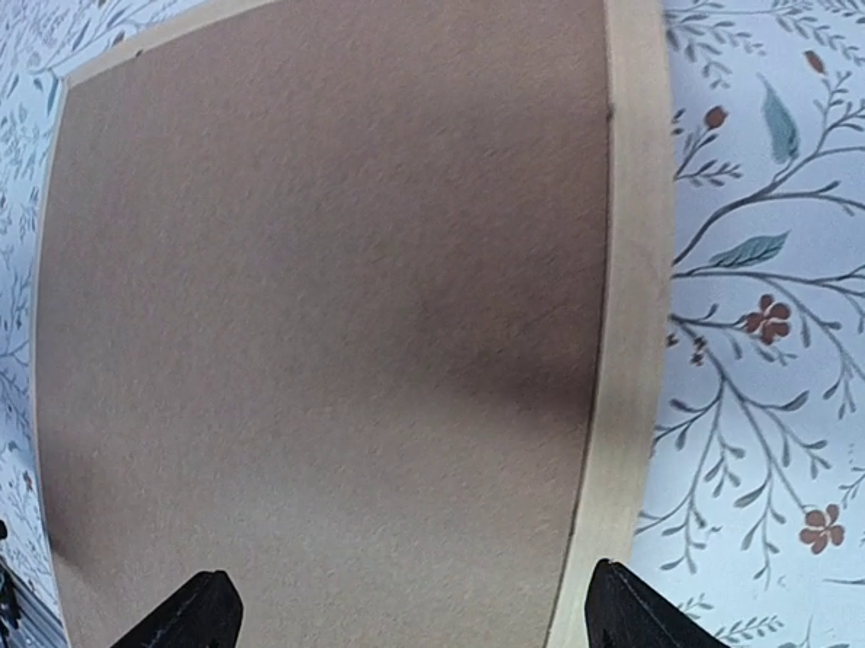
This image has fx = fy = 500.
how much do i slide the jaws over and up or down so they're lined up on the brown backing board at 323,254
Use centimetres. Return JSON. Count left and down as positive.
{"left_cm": 2.8, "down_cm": -4.5}
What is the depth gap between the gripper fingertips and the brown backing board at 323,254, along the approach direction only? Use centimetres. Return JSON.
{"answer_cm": 10.3}
